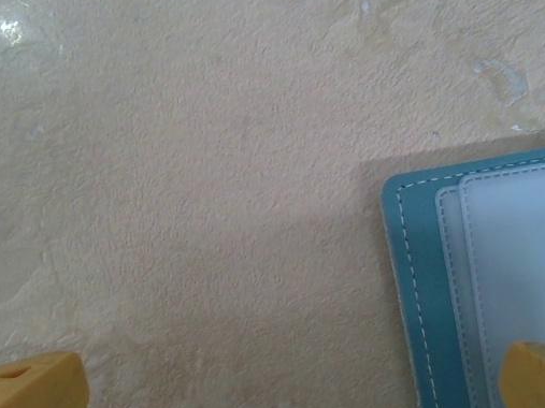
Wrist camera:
**Question:** Is the spot at pixel column 373, row 335 nearer the camera than the spot at pixel column 45, row 367, or is it the reverse?
**Answer:** Pretty sure it's the spot at pixel column 45, row 367.

**Question:** what is distance of the spot at pixel column 102, row 97 to the camera
Round it.
**Answer:** Estimated at 12 centimeters.

**Question:** Find the distance between the spot at pixel column 373, row 335 and the spot at pixel column 404, row 253. Round it.
**Answer:** approx 2 centimeters

**Question:** Work out how far the spot at pixel column 404, row 253 is from the camera's viewpoint. Round it.
**Answer:** It's 10 centimeters away.

**Question:** Camera-to-spot at pixel column 298, row 12 range? Round it.
**Answer:** Approximately 11 centimeters.

**Question:** Tell me the distance from the camera to the spot at pixel column 133, row 396. Round it.
**Answer:** Looks like 11 centimeters.

**Question:** Range to the spot at pixel column 300, row 69? Round it.
**Answer:** It's 11 centimeters away.

